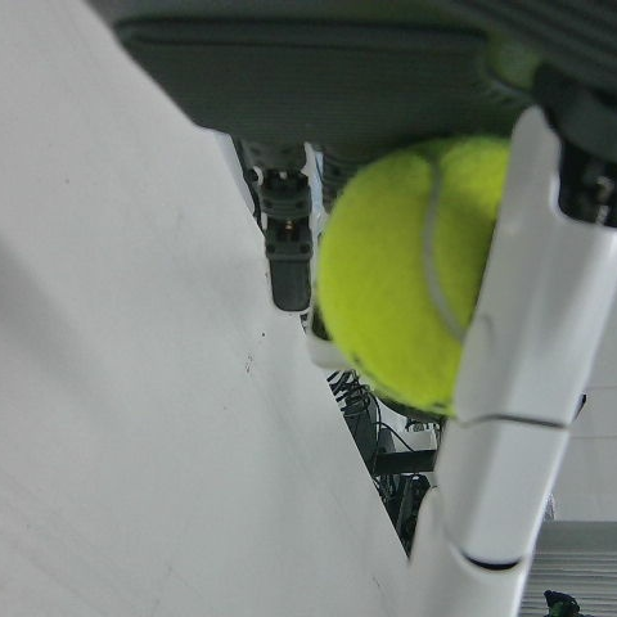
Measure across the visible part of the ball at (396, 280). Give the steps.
Physical span ~ 4.6 cm
Edge pixels: (372, 388), (428, 142)
Span in the image = sqrt((428 - 372)**2 + (388 - 142)**2) = 252 px
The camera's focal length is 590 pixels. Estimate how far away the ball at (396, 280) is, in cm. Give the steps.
Depth = focal length * physical span / span in the image = 590 * 4.6 / 252 = 10.8 cm
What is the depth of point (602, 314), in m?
0.085
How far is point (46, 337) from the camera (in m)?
0.365
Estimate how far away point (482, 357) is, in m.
0.088
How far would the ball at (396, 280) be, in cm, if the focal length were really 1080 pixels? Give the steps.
Depth = focal length * physical span / span in the image = 1080 * 4.6 / 252 = 19.7 cm
